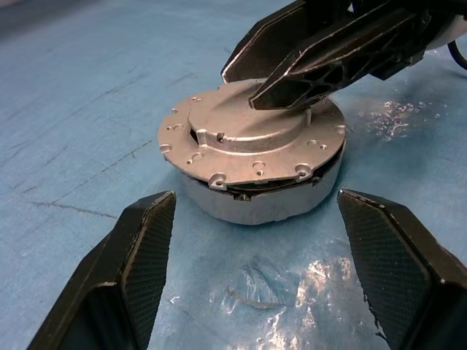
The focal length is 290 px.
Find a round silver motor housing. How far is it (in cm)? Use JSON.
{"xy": [257, 167], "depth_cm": 12.8}
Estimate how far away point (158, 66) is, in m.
0.282
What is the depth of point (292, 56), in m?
0.117
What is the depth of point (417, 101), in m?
0.206
